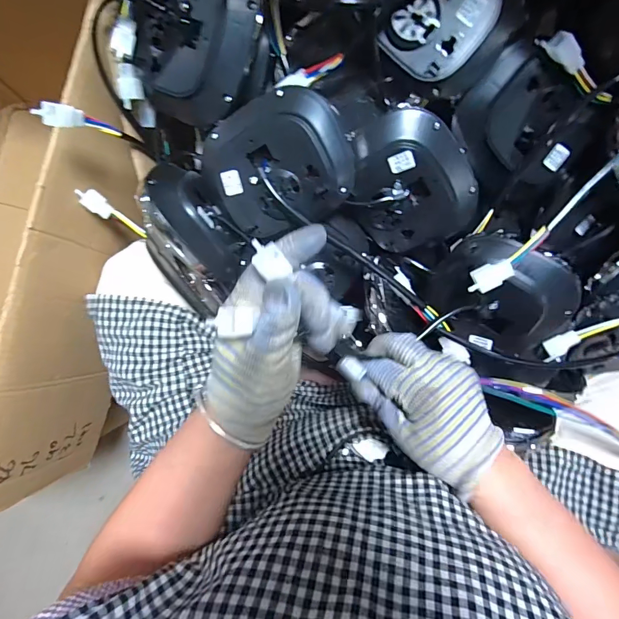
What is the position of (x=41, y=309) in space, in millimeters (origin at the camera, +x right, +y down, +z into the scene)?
(-274, 0, 410)

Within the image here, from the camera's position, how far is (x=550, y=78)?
34.8 centimetres

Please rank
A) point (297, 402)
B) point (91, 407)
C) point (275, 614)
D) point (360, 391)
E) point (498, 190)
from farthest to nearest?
point (91, 407), point (297, 402), point (498, 190), point (360, 391), point (275, 614)

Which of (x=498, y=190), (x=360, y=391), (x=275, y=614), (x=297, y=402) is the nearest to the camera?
(x=275, y=614)

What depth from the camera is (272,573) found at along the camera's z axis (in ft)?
0.748

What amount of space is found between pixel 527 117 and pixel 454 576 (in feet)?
1.226

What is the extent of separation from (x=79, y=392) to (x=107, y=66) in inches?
14.40

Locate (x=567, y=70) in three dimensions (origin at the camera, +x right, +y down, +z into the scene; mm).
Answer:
(215, -199, 335)

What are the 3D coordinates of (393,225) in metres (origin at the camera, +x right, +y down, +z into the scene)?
(0.087, -0.087, 0.413)

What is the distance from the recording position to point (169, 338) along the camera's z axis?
42.5 centimetres

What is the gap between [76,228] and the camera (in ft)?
1.408

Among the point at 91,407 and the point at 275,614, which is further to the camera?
the point at 91,407

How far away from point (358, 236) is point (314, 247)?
181mm

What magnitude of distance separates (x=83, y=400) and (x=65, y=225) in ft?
0.745

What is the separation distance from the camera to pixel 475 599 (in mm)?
218

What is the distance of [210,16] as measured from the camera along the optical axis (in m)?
0.335

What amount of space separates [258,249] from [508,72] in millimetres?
278

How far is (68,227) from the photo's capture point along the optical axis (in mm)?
420

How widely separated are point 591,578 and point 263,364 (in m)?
0.290

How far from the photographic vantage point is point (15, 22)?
2.435 ft

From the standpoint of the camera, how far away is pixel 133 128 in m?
0.411

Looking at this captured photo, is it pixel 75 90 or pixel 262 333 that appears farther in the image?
pixel 75 90
